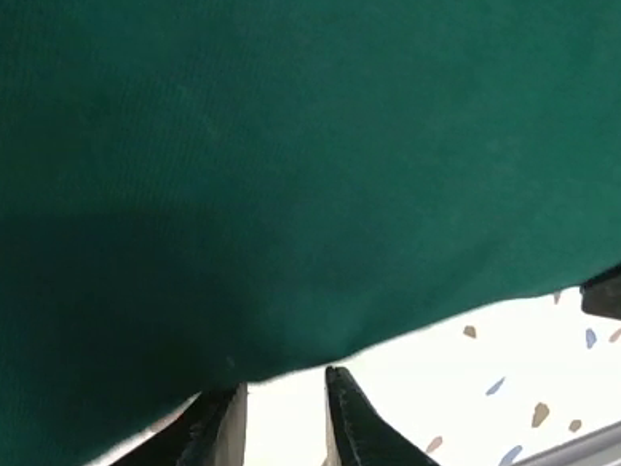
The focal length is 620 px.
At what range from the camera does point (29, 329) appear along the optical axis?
0.107 meters

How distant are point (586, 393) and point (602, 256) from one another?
0.143m

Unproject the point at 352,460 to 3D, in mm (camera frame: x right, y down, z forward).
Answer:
(6, 33, 88)

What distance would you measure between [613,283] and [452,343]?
0.059 m

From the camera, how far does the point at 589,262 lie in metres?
0.180

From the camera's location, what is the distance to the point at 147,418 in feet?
0.436

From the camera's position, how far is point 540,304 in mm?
236

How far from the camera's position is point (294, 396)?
0.196 meters

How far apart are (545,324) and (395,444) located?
17.2 cm

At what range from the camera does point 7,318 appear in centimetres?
10.4

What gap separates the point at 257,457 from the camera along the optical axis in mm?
203

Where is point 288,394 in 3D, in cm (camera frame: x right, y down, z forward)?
(-0.7, 5.1, 19.5)

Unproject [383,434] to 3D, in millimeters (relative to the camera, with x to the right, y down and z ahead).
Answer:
(12, 32, 97)

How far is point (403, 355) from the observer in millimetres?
212

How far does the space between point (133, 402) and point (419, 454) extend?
0.215 feet

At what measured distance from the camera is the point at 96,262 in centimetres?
10.7
